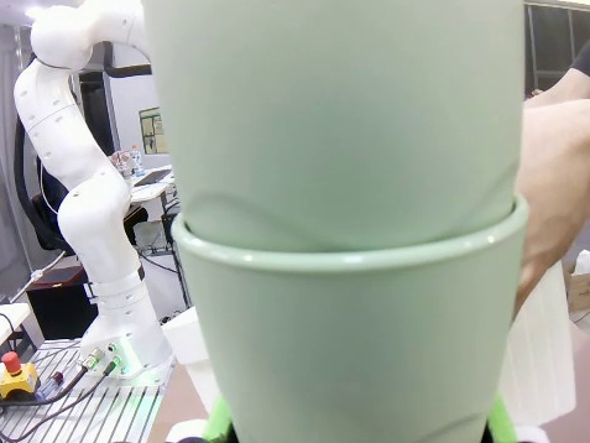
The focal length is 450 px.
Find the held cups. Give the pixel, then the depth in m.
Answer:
(349, 347), 0.071 m

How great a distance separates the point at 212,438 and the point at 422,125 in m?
0.089

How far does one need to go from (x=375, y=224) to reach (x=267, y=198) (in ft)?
0.056

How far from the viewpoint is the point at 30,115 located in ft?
2.281

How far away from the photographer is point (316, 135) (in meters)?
0.064

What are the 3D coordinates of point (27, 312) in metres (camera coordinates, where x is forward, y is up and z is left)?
(0.976, -0.218, 0.686)

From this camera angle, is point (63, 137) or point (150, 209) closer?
point (63, 137)

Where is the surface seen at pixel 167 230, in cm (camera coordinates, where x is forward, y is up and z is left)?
(238.9, -4.6, 70.6)

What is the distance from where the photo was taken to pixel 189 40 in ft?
0.219

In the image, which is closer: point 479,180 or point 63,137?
point 479,180

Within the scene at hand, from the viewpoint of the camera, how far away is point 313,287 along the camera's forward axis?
6.8 cm

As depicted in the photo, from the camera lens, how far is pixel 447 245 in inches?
2.66

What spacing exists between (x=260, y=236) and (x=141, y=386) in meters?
0.861

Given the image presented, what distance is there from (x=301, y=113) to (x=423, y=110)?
0.018 metres

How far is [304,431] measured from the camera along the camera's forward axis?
0.266ft

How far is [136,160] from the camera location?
3491 mm

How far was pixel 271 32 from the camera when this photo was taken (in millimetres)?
61

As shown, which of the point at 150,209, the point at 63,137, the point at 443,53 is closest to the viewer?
the point at 443,53
